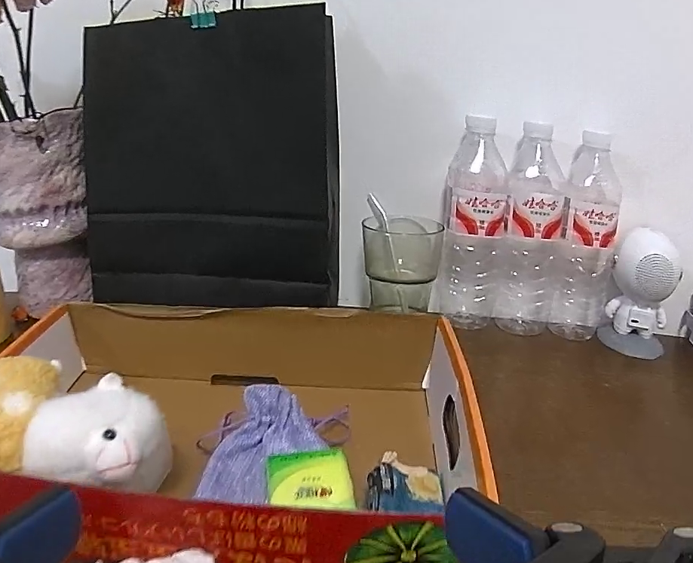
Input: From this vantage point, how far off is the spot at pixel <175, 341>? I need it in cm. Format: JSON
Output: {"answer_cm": 46.0}
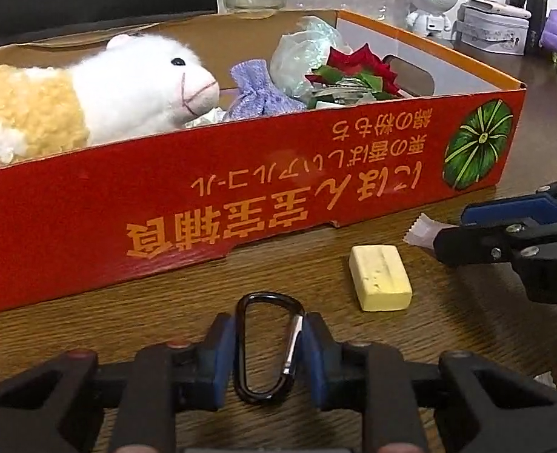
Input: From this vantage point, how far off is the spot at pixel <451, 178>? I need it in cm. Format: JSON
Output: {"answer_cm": 25.1}
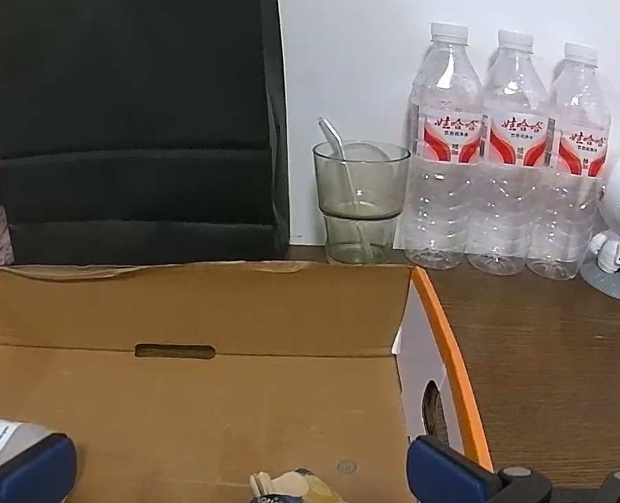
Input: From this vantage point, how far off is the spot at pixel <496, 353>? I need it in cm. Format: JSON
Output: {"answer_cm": 35.7}
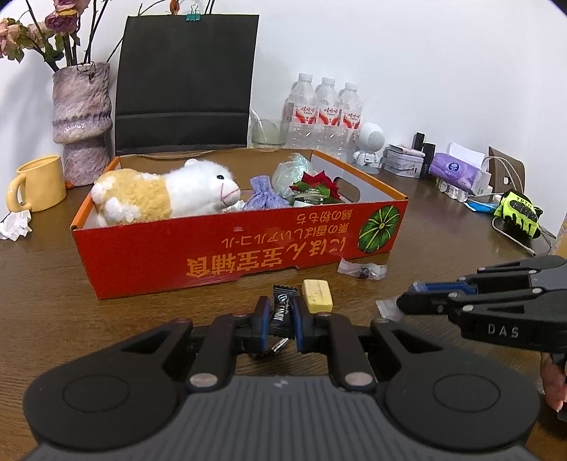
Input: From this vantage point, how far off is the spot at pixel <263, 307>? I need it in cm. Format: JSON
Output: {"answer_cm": 11.8}
